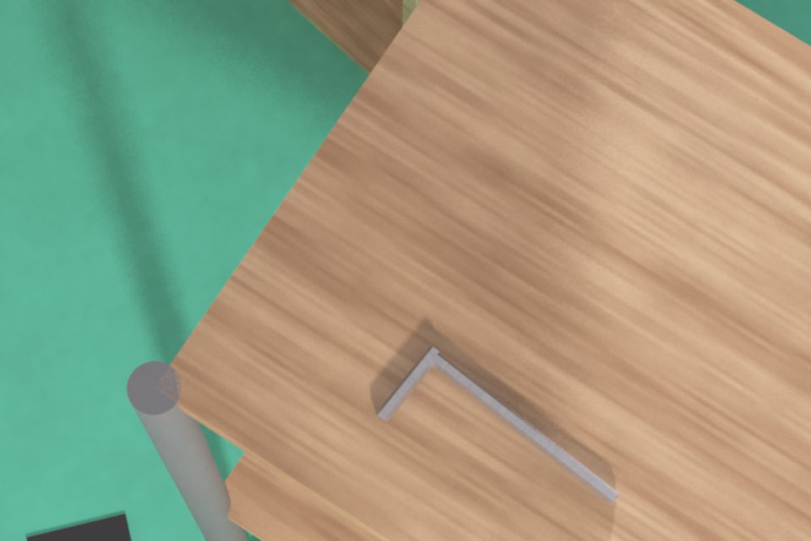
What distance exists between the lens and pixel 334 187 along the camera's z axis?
0.850 m

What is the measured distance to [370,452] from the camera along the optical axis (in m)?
0.827

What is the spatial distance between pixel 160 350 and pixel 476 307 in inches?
23.25

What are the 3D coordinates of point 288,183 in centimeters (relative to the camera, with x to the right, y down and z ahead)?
(-7.0, -5.2, 143.0)

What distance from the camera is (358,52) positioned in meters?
1.440

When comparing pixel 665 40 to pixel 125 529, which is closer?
pixel 665 40

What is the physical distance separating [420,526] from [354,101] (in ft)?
0.509

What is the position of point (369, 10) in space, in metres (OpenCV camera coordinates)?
(-0.022, -0.158, 1.447)

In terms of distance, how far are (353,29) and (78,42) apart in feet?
0.551

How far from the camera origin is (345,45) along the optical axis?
1.441m

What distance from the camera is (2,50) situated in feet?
4.754

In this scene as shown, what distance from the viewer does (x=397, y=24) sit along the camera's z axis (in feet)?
4.741

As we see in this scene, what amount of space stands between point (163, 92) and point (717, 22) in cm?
63.3

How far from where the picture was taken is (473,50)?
863 mm

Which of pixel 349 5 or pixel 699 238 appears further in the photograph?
pixel 349 5

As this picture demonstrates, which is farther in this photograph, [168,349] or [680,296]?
[168,349]

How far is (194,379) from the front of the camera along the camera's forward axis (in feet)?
2.732

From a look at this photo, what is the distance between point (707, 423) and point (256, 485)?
0.323 meters

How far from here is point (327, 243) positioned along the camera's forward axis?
84.5cm

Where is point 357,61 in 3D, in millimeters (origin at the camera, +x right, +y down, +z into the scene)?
(-29, -126, 1441)

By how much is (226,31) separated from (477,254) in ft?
2.095
